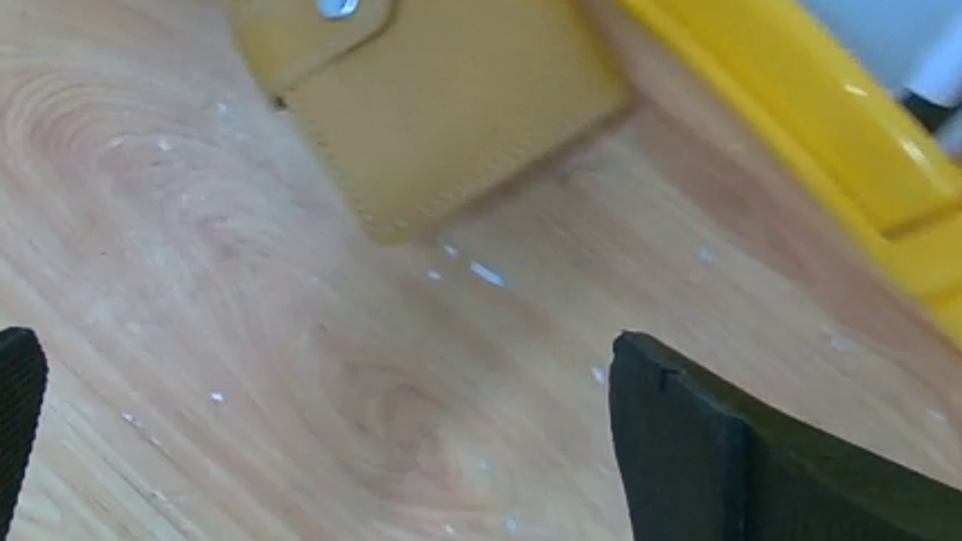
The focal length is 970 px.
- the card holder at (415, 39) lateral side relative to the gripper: Right
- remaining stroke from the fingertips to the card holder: 8.6 centimetres
